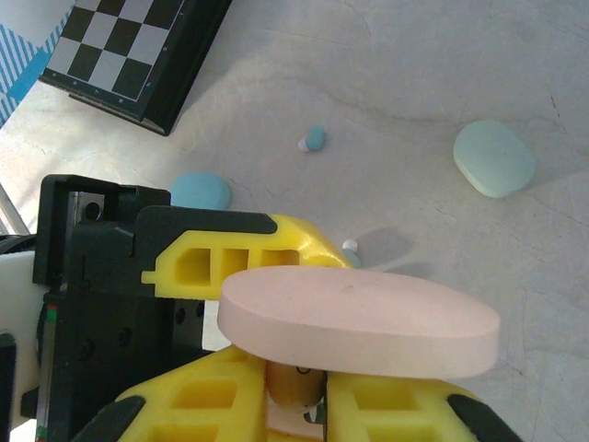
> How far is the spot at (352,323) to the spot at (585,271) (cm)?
26.9 cm.
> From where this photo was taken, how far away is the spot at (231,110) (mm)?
373 mm.
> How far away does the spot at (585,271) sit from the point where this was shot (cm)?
24.8 cm.
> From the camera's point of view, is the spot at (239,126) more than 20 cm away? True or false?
True.
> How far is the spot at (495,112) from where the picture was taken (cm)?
28.5 cm.
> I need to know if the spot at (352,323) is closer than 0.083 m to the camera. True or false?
True.
